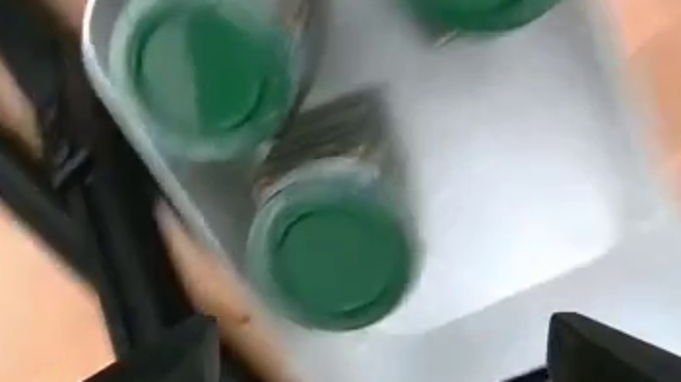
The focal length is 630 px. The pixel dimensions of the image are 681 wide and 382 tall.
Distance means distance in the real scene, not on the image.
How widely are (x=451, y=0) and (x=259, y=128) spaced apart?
5.3 cm

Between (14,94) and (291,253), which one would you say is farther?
(14,94)

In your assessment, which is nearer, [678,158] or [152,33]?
[152,33]

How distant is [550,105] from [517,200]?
0.041m

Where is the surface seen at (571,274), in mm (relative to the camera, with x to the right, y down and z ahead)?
(100, 37, 276)

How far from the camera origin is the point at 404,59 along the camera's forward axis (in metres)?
0.254

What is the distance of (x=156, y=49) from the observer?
0.477 feet

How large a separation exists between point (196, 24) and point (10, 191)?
16.5cm

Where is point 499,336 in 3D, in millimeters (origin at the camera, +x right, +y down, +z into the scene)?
(67, 61, 263)

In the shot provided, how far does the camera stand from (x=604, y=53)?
24.8cm

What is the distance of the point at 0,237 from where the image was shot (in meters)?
0.288

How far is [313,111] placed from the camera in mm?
262

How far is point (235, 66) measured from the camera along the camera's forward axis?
147mm

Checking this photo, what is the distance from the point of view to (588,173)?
0.864ft

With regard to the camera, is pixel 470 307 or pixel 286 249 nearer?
pixel 286 249

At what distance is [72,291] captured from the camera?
297 millimetres

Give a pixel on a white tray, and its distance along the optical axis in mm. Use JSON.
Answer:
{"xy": [544, 229], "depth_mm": 272}

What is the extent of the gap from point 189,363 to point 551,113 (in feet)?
0.674
